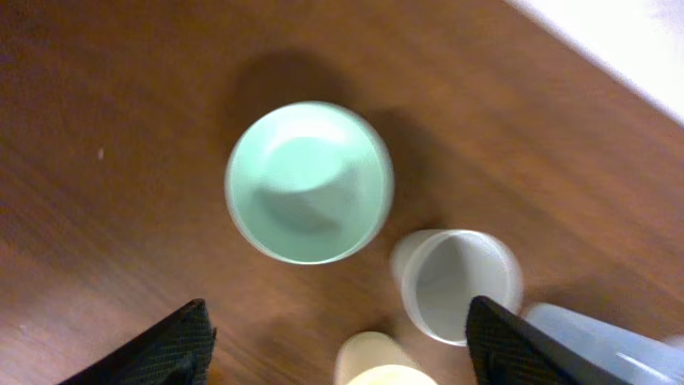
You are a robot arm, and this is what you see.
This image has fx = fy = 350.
**Question:** Teleop check — nudging the hand 10 inches forward, would it still be short of the teal cup at (310, 180)? Yes or no?
**Answer:** No

**Question:** Tell me which way, left or right, the TCP should go for the teal cup at (310, 180).
**Answer:** The answer is left.

